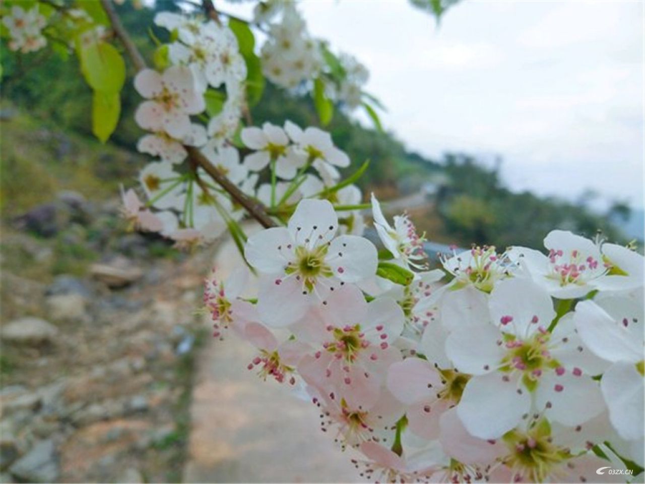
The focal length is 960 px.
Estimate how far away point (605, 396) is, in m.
0.193
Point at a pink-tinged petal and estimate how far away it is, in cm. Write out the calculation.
Pixel: (493, 405)
Opposite edges: (461, 421), (524, 388)
Span in pixels = √((524 − 461)² + (421 − 388)²) = 71 px
True span ≈ 1.5 cm
Distance from the camera = focal length × true span ÷ span in pixels = 960 × 1.5 ÷ 71 = 20.3 cm
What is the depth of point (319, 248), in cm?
23.5
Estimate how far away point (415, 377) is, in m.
0.216
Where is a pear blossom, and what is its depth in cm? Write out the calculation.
Pixel: (523, 363)
Opposite edges: (480, 322), (582, 423)
Span in pixels = √((582 − 480)² + (423 − 322)²) = 144 px
True span ≈ 3.1 cm
Distance from the camera = focal length × true span ÷ span in pixels = 960 × 3.1 ÷ 144 = 20.7 cm
